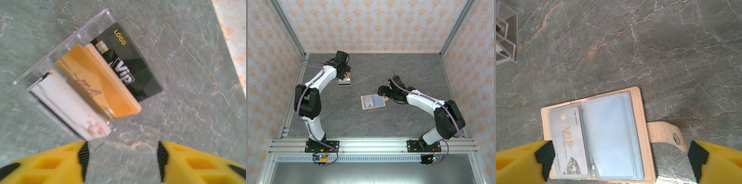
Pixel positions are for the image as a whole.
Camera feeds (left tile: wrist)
[request] Which way, and how far, should the hand shift sideways to be centered on the white card at (69, 103) (cm)? A rough figure will do. Write numbers in words.
[reply] Left: five centimetres
[request] For alignment with the orange card at (96, 82), would you move the gripper left or right?
[reply] Left
[request] How far vertically does the black card at (132, 73) sit from the gripper's forward line, in the gripper's own frame (cm)? A rough figure will do. Write numbers in words.
[reply] Up: two centimetres
[request] Along the approach vector, what's the offset from the TCP to the black card at (132, 73) (cm)? A rough figure will do. Write numbers in words.
[reply] Eight centimetres
[request] How far is it, along the gripper's heading, from the fingertips to the white card at (69, 103) (cm)? A rough figure will do. Write numbers in words.
[reply] Six centimetres
[request] Compute the depth of the orange card at (96, 82) in camera coordinates. (Unit: cm) A rough figure will do. Write numbers in words.
[reply] Fifteen centimetres
[request] Which way, and how far, should the hand shift sideways to be centered on the black card at (132, 73) (cm)? A rough figure will do. Write numbers in words.
[reply] Right: one centimetre
